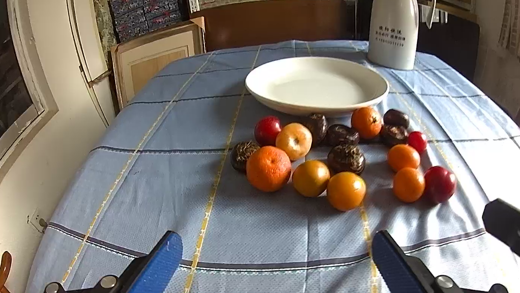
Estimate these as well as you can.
Q: If the large orange at x=268, y=166 were nudged slightly to the left in the image, would the gap between it and the red apple at x=441, y=181 in the photo shrink?
A: no
Q: If your eyes travel down the frame, which of the white jug at x=393, y=25 or the red apple at x=441, y=181 is the final one they meet?
A: the red apple
Q: If one arm comes in from the left edge of the photo and another from the right, which arm is farther from the red apple at x=441, y=181, right or left?
A: left
Q: In a left-right flipped copy of this picture, which side would the white jug at x=393, y=25 be on relative to the large orange at x=268, y=166, right or left?
A: left
Q: For someone facing the lens head-on, which arm, left or right, could reach the white jug at x=393, y=25 without crossing their body?
A: left
